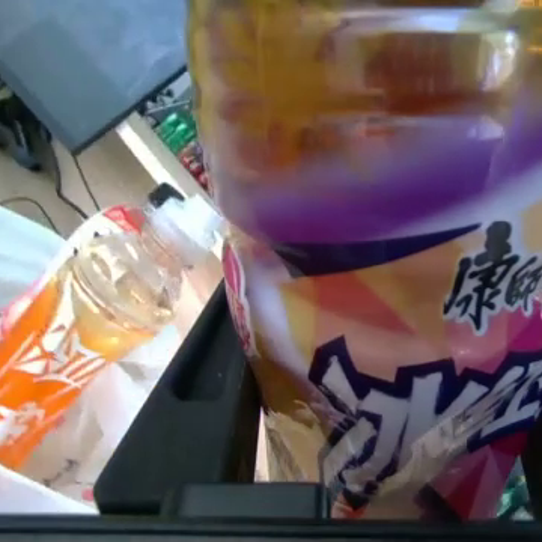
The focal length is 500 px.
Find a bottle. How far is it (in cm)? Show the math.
Location: (100, 309)
Opposite edges: (41, 286), (113, 361)
Span in the image = √((113 - 41)² + (361 - 286)²) = 104 px
Actual span ≈ 6.0 cm
Depth = focal length · actual span / span in the image = 500 · 6.0 / 104 = 28.8 cm
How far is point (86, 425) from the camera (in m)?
0.36
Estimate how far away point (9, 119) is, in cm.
79.5
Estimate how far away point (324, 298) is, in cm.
6.7
